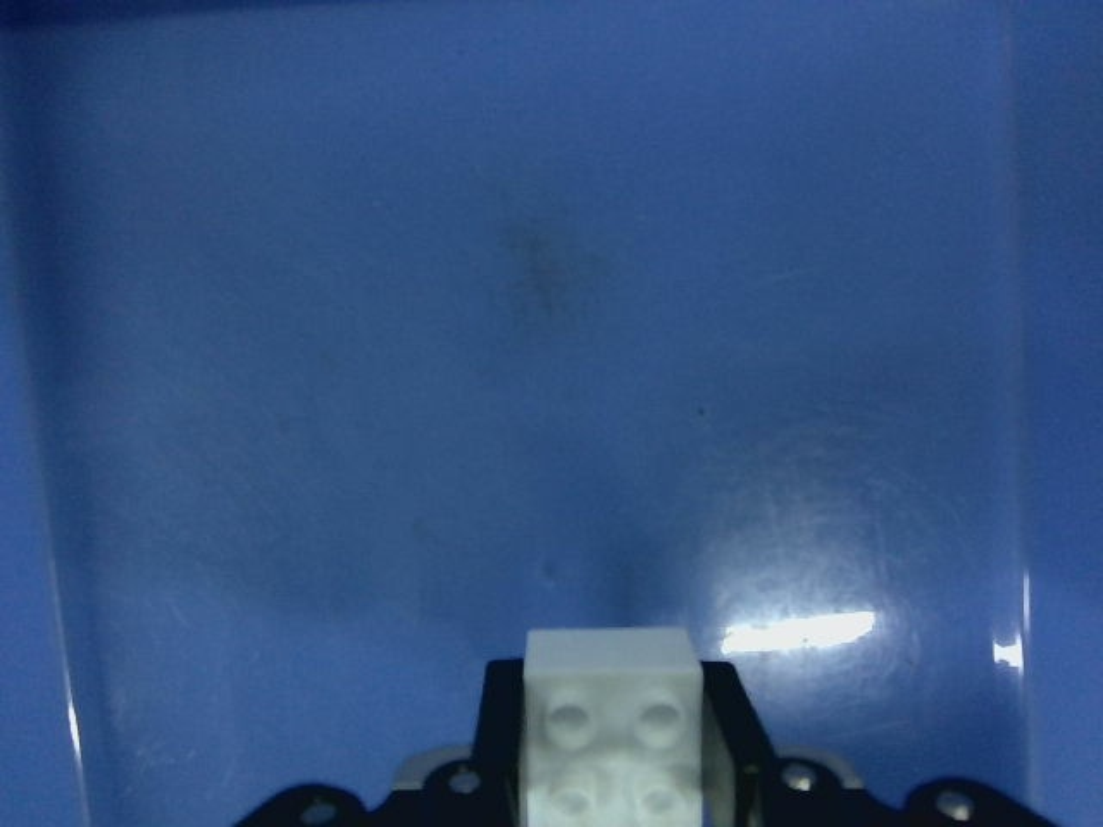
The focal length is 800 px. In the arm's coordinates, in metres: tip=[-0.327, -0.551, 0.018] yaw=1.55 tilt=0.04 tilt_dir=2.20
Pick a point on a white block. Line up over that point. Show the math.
White block: at (610, 741)
Spot straight below the gripper: (617, 702)
Error right in the picture ≈ -0.003 m
Error up in the picture ≈ 0.000 m
Picture right, in the arm's axes = (cos(yaw), sin(yaw)) = (cos(1.55), sin(1.55)) = (0.021, 1.000)
Picture up, in the arm's axes = (-sin(yaw), cos(yaw)) = (-1.000, 0.021)
Move = error right · picture right + error up · picture up = -0.003 · (0.021, 1.000) + 0.000 · (-1.000, 0.021) = (0.000, -0.003) m
Target = tip + move = (-0.327, -0.551) + (0.000, -0.003) = (-0.327, -0.554) m
Distance to move = √(0.000² + (-0.003)²) = 0.003 m
Lined up before moving (within 0.02 m)? 0.003 < 0.02, so yes
